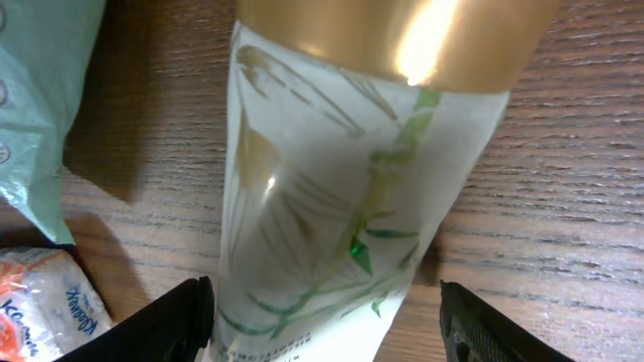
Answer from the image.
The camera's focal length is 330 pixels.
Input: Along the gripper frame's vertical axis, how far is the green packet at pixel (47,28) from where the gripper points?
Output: 72 mm up
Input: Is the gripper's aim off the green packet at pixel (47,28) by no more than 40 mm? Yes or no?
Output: no
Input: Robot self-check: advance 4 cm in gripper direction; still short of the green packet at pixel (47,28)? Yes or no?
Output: no
